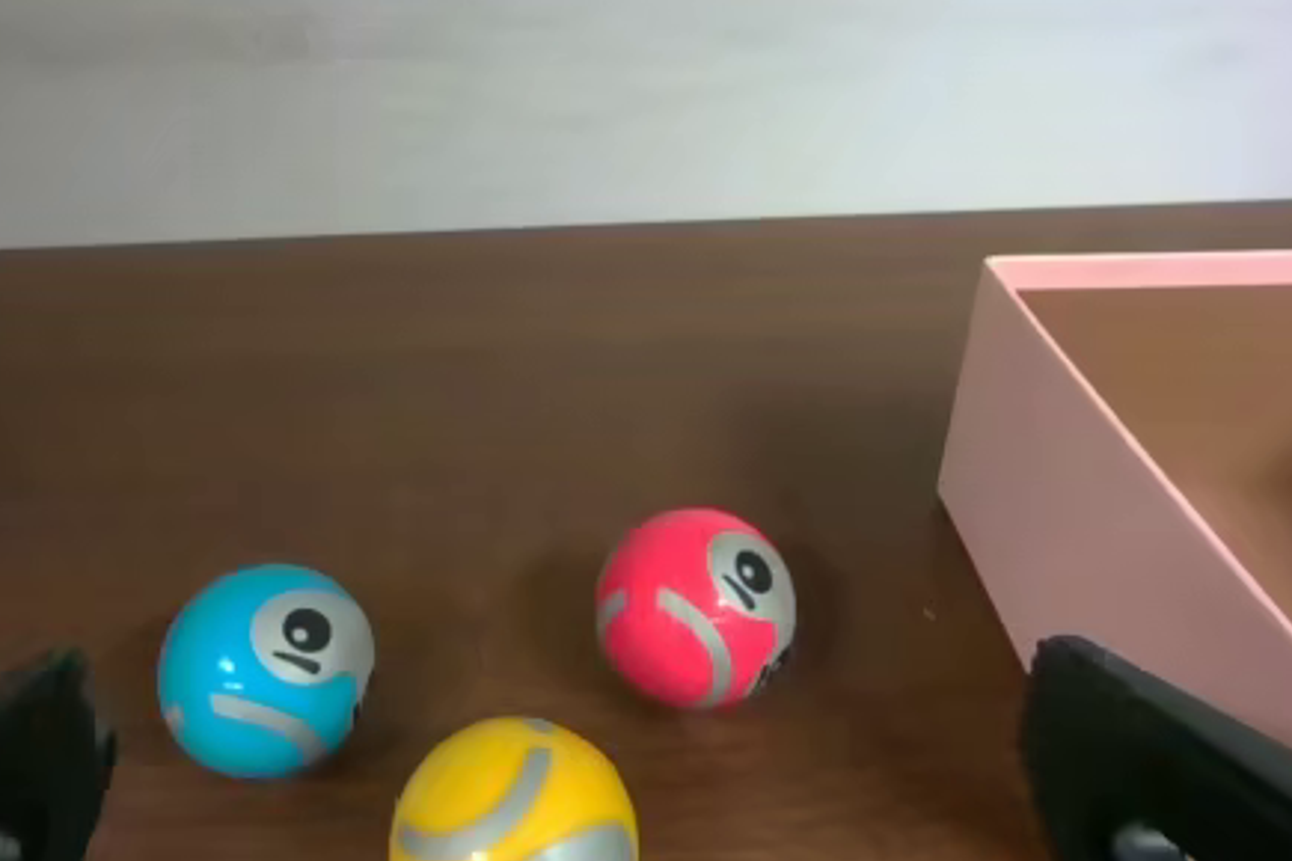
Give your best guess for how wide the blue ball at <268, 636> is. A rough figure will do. about 5 centimetres
